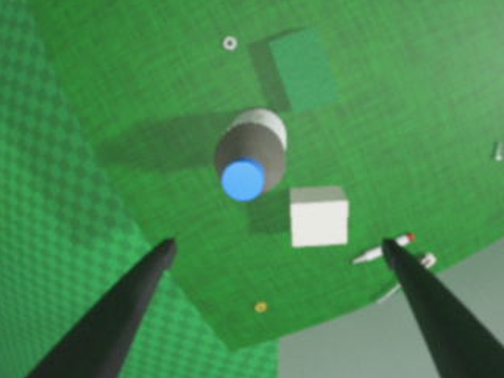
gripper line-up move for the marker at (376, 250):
Right: 5.3 inches, down: 7.1 inches
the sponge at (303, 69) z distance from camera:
14.6 inches
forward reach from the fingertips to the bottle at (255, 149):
5.7 inches
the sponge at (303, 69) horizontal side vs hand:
Right
